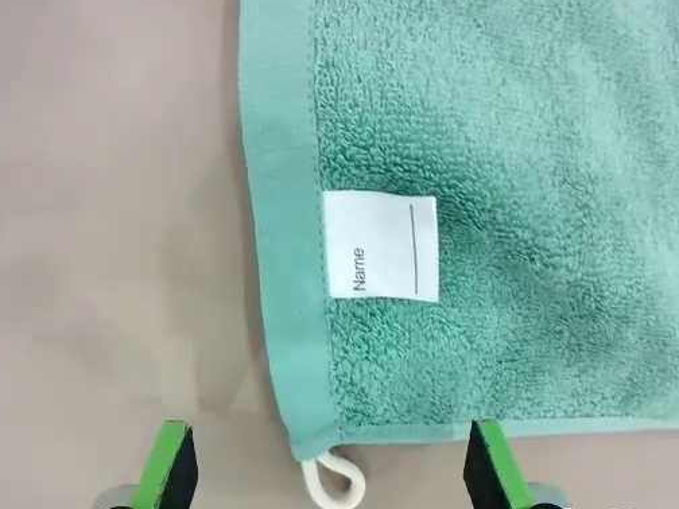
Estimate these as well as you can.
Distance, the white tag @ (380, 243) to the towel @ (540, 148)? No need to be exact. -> 54 mm.
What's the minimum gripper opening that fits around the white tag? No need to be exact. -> 32 mm.
